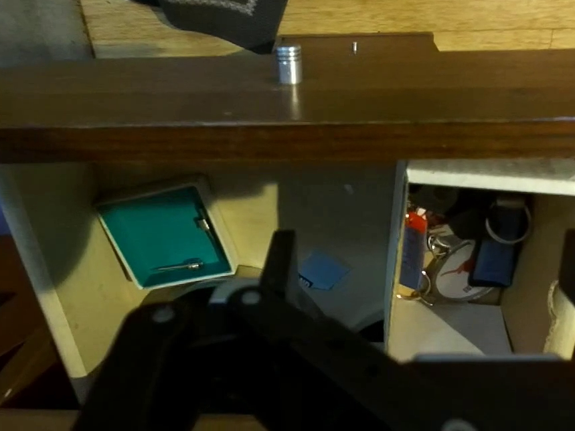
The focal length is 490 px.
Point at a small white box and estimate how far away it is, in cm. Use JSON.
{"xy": [497, 177], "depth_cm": 21.7}
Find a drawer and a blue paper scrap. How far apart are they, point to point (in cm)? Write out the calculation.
Drawer: at (50, 310), depth ≈ 28.2 cm
Blue paper scrap: at (324, 269), depth ≈ 34.3 cm
Offset in the image plane ≈ 15.6 cm
Depth offset = 34.3 − 28.2 = 6.1 cm
Distance = √(offset in the image plane² + depth offset²) = √(15.6² + 6.1²) = 16.8 cm
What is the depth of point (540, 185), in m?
0.219
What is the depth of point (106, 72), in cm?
26.2
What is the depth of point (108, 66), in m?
0.276
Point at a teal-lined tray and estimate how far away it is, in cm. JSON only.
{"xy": [167, 233], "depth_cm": 32.8}
